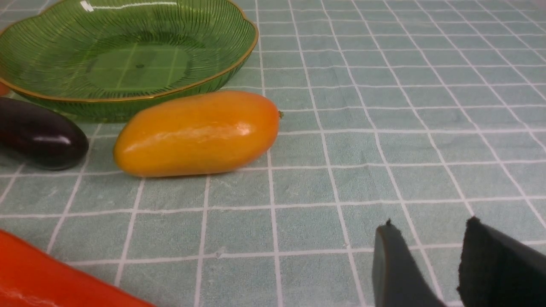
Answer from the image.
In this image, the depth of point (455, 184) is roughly 0.30 metres.
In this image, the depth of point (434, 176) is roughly 0.30 metres.
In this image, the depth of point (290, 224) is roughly 0.27 metres.
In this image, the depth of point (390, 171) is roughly 0.31 metres.
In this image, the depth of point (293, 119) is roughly 0.35 metres.
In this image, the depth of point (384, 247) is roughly 0.10 metres.
